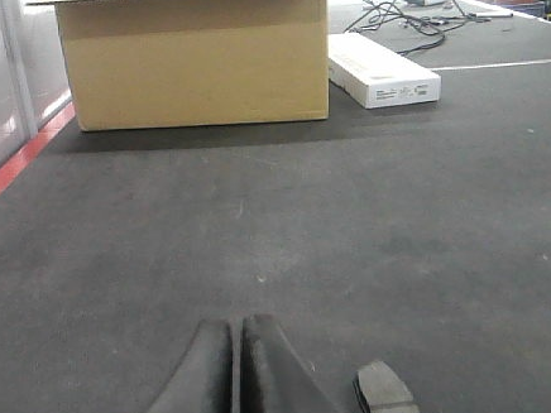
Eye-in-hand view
> Which object lies further away from the lens, the point at (x=344, y=340) or the point at (x=479, y=54)? Reply in plain English.
That's the point at (x=479, y=54).
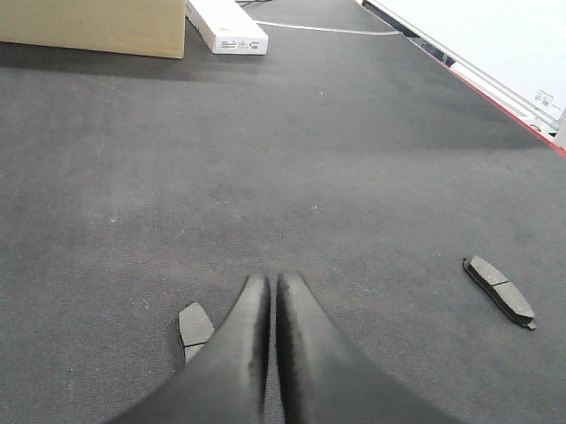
> Which object lies further away from the lens, the point at (x=80, y=311) or the point at (x=48, y=185)? Reply in plain English.
That's the point at (x=48, y=185).
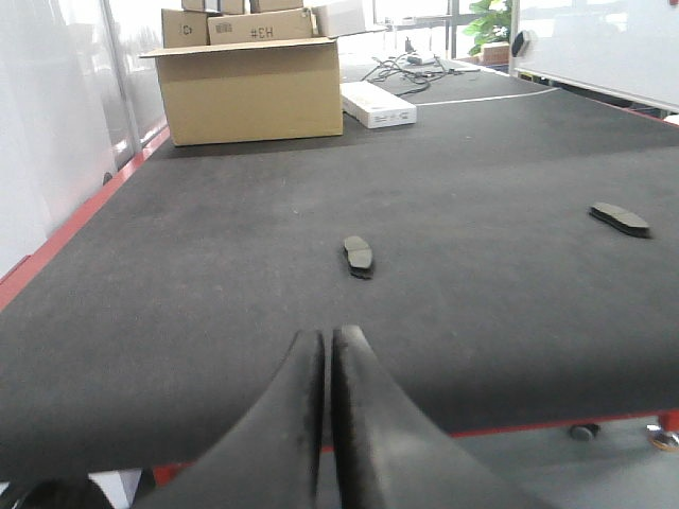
> Which object lies further away from the lens, the point at (x=258, y=315) or the point at (x=455, y=93)? Reply in plain English.
That's the point at (x=455, y=93).
